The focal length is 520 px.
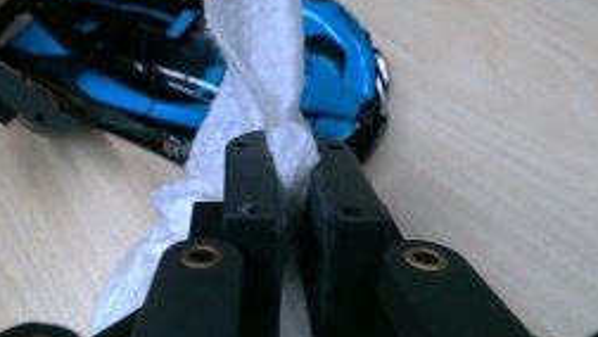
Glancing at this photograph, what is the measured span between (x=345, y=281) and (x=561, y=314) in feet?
0.259

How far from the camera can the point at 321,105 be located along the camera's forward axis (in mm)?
154

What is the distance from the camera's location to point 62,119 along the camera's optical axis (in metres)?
0.164

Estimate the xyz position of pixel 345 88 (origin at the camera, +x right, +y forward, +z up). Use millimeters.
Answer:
(13, 157, 24)

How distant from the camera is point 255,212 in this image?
0.076m

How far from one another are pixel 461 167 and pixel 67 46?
0.141m

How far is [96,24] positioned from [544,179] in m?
0.157

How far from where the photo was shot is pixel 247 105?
114 millimetres

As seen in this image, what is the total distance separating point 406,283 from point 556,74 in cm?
12.7

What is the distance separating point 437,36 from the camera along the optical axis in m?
0.183

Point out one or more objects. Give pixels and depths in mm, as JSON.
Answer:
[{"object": "white wipe", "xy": [259, 29], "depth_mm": 115}]

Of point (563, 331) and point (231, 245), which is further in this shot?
point (563, 331)

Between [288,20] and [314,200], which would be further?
[288,20]

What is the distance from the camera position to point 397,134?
6.50 inches

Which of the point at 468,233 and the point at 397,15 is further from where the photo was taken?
the point at 397,15

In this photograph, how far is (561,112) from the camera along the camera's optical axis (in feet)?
0.523

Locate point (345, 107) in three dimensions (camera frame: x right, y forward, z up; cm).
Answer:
(1.3, 15.3, 1.8)

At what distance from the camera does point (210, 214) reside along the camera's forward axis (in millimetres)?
87
